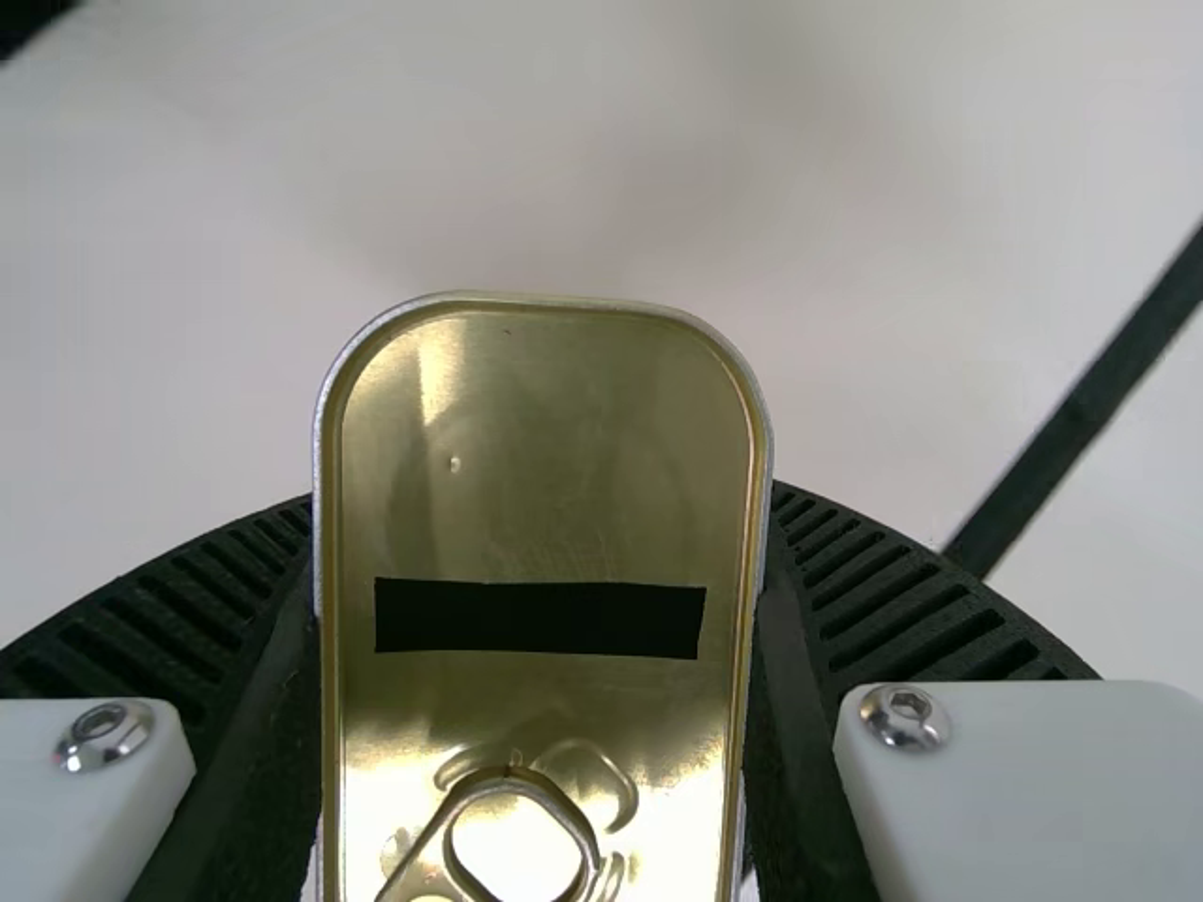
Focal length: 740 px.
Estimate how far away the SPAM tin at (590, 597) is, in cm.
9.2
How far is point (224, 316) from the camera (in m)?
0.208
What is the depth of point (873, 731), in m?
0.063
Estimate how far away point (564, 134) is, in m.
0.220
